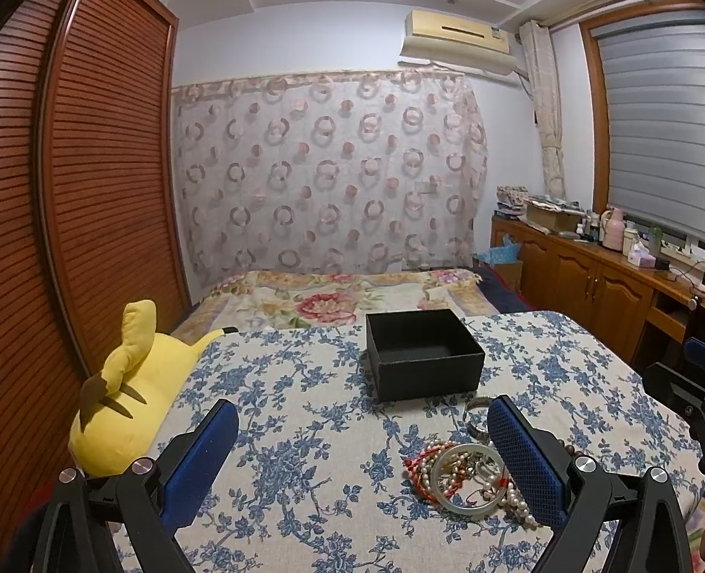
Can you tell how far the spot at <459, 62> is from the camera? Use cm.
180.8cm
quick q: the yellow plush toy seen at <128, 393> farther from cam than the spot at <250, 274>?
nope
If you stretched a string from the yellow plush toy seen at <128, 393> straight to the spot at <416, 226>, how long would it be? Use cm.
210.9cm
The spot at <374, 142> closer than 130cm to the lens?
nope
